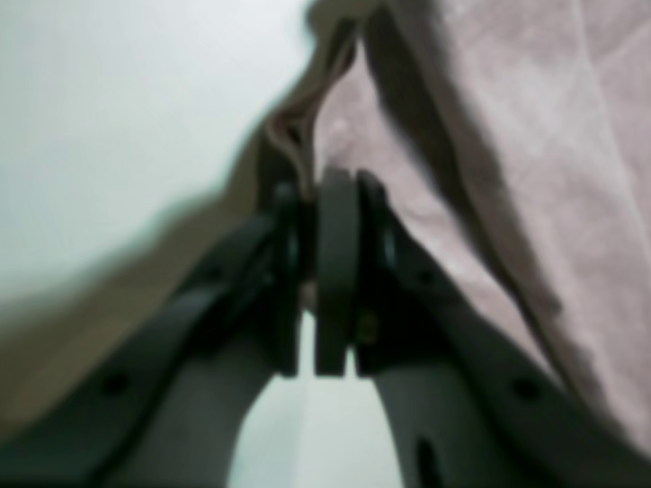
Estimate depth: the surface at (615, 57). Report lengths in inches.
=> 6.4 inches
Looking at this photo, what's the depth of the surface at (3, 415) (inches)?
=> 4.7 inches
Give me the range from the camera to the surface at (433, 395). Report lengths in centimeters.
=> 7.8 centimeters
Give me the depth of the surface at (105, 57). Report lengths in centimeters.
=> 11.0 centimeters
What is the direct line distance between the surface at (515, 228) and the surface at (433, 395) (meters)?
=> 0.092 meters
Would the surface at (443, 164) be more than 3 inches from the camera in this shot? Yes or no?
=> Yes
